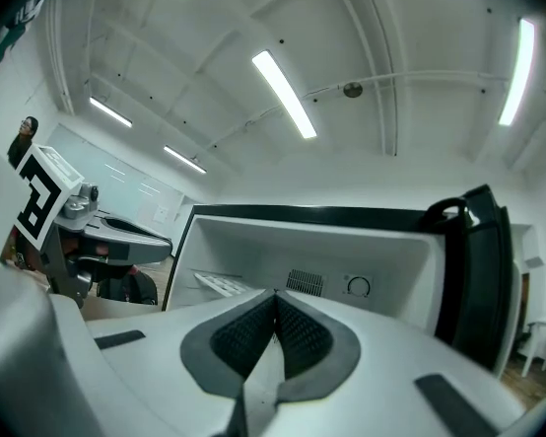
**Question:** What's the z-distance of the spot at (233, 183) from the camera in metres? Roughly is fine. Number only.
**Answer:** 4.6

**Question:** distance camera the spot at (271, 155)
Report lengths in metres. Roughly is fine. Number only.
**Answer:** 3.6

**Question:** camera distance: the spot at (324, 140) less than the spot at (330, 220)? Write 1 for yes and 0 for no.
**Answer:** 0

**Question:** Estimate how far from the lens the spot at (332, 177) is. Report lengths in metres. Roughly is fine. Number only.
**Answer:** 2.8

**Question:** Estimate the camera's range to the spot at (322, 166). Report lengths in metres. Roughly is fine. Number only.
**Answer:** 3.0

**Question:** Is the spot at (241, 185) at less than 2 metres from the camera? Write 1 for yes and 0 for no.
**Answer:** 0

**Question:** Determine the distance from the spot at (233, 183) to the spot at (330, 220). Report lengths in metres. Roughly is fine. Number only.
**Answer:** 4.8

